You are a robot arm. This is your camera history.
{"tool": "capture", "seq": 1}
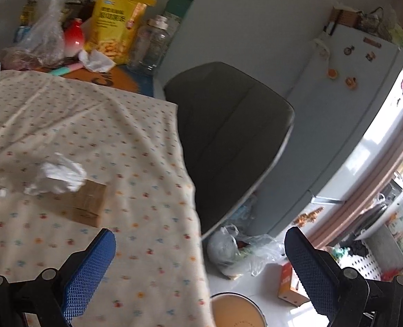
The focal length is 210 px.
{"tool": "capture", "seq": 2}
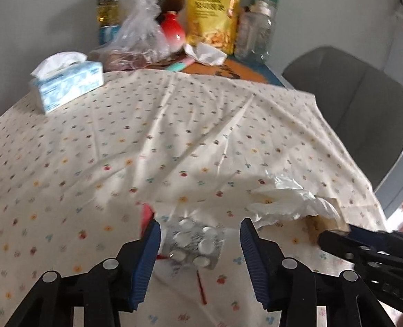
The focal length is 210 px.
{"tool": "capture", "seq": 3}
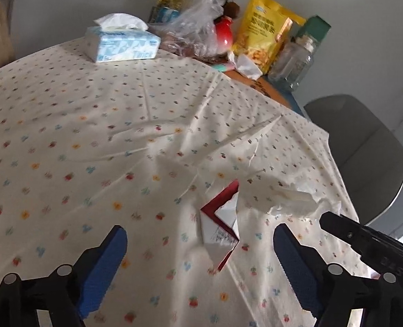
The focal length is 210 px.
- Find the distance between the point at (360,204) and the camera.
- 53.6 cm
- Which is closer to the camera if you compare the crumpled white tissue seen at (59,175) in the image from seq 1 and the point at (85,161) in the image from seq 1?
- the crumpled white tissue seen at (59,175) in the image from seq 1
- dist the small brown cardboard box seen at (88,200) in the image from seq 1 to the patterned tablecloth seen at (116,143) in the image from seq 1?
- 15.8 cm
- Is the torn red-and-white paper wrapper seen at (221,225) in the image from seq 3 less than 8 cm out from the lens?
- no
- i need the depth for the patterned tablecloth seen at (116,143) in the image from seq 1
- 34.1 cm
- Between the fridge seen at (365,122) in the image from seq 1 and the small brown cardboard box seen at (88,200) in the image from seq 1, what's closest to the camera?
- the small brown cardboard box
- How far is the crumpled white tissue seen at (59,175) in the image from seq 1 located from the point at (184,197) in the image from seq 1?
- 18.2 cm
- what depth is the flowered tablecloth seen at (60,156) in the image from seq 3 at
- 16.9 cm
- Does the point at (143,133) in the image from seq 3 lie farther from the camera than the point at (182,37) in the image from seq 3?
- no
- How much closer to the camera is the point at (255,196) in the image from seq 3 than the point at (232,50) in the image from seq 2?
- 43.7 cm
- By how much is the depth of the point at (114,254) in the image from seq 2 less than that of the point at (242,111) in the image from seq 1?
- 53.4 cm
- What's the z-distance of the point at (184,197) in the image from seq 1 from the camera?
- 31.1 cm
